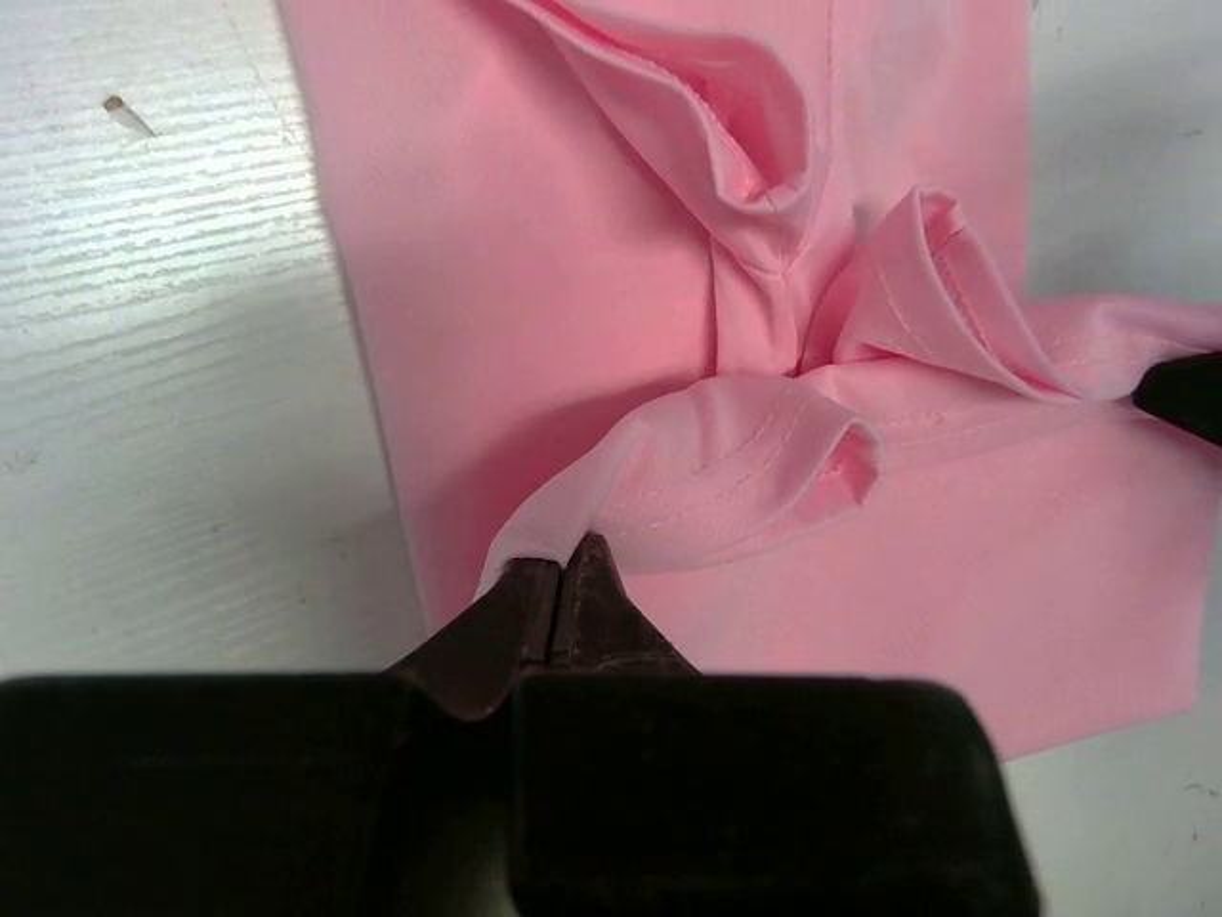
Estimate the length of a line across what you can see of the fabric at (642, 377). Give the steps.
Physical size ~ 19.6 cm
Endpoints: (373, 377), (1138, 377)
Apparent size = 1138 - 373 = 765 px
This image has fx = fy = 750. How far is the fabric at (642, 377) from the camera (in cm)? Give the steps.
Depth = focal length * physical size / apparent size = 750 * 19.6 / 765 = 19.2 cm
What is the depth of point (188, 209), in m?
0.16
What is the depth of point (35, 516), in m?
0.16
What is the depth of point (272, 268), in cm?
17.1
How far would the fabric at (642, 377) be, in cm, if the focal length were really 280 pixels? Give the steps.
Depth = focal length * physical size / apparent size = 280 * 19.6 / 765 = 7.2 cm
